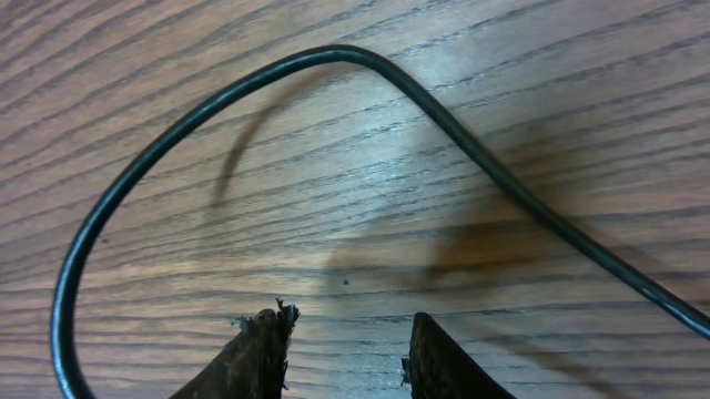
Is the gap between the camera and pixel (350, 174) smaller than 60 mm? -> No
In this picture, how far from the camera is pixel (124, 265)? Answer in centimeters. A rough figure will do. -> 15 cm
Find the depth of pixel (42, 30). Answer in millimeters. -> 141 mm
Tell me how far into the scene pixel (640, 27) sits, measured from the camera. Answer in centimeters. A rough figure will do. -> 9 cm
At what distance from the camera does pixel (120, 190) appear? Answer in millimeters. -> 137 mm
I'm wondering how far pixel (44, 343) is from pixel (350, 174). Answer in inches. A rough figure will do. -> 7 in
